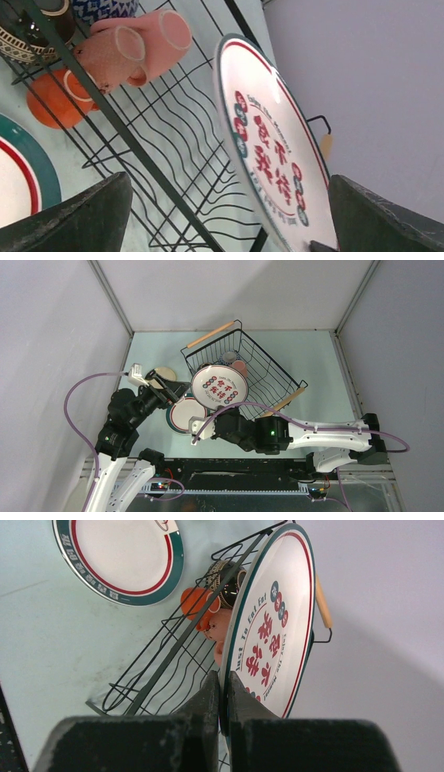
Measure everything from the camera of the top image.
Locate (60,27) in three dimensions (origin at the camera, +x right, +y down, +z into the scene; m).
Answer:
(-0.176, -0.107, 0.381)

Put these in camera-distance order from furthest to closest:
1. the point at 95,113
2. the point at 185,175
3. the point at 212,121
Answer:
1. the point at 212,121
2. the point at 185,175
3. the point at 95,113

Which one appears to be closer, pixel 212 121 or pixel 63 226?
pixel 63 226

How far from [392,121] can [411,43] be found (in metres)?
0.191

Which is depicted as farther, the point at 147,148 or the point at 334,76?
the point at 334,76

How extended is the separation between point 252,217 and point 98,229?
576mm

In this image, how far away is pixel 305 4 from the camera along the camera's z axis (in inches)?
38.53

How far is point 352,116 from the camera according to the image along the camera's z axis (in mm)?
881

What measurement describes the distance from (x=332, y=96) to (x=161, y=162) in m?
0.574

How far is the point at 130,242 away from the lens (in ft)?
1.468

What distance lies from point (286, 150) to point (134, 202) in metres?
0.249

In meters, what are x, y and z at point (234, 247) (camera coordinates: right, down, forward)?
(0.023, 0.217, 0.600)

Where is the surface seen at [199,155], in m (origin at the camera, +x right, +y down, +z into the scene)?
(-0.039, 0.051, 0.586)

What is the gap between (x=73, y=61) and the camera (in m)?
0.289

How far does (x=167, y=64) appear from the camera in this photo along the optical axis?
18.19 inches

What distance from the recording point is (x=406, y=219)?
0.090 m

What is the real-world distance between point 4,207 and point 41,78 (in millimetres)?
136

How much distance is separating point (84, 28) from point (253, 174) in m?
0.364

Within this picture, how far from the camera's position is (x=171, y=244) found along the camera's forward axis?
47.3cm

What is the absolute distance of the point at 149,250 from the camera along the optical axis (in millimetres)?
466

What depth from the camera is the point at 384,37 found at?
0.841 metres

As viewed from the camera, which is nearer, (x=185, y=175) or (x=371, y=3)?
(x=185, y=175)

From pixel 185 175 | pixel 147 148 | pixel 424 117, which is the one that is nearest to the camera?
pixel 147 148
